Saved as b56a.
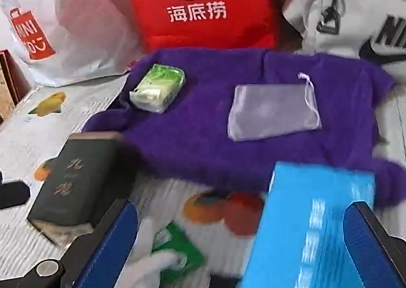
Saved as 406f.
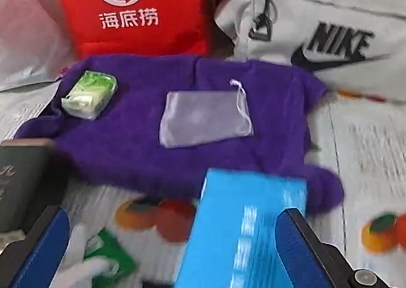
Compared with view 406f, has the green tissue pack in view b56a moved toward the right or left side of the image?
right
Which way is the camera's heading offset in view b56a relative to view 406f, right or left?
left
